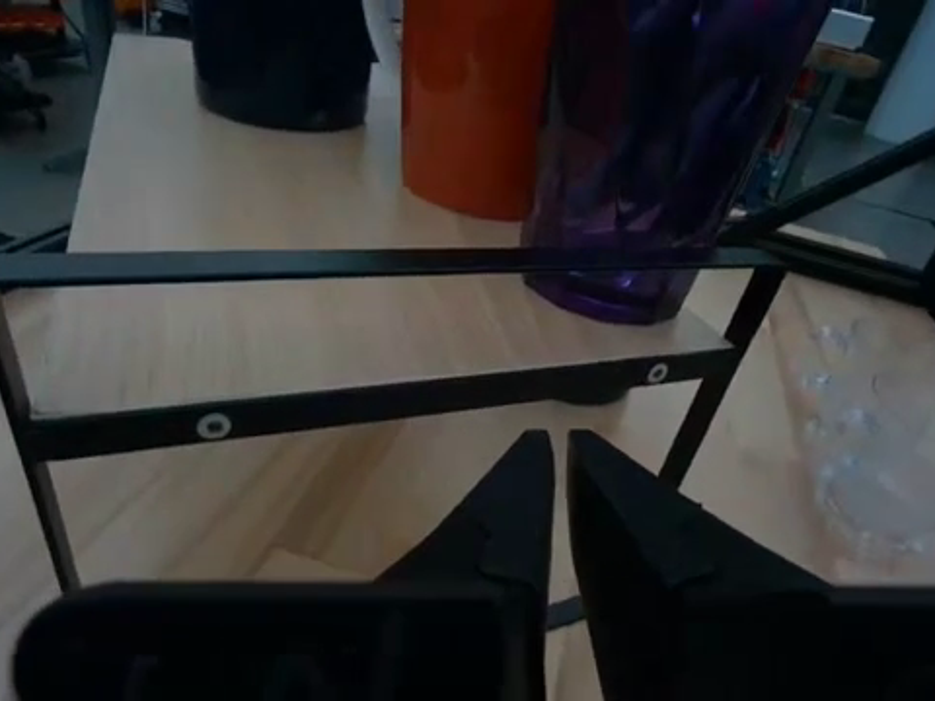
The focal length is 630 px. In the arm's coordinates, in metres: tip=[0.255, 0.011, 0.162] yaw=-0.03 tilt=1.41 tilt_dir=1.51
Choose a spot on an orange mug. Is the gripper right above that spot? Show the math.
Orange mug: pixel (468, 61)
Going straight down, the gripper lands at: (530, 576)
Error right in the picture ≈ -0.036 m
Error up in the picture ≈ 0.175 m
Picture right, in the arm's axes = (cos(yaw), sin(yaw)) = (cos(-0.03), sin(-0.03)) = (1.000, -0.030)
Picture up, in the arm's axes = (-sin(yaw), cos(yaw)) = (0.030, 1.000)
Move = error right · picture right + error up · picture up = -0.036 · (1.000, -0.030) + 0.175 · (0.030, 1.000) = (-0.031, 0.176) m
Target = tip + move = (0.255, 0.011) + (-0.031, 0.176) = (0.224, 0.187) m
Distance to move = √((-0.031)² + 0.176²) = 0.179 m
Lined up (within 0.02 m)? 0.179 ≥ 0.02, so no
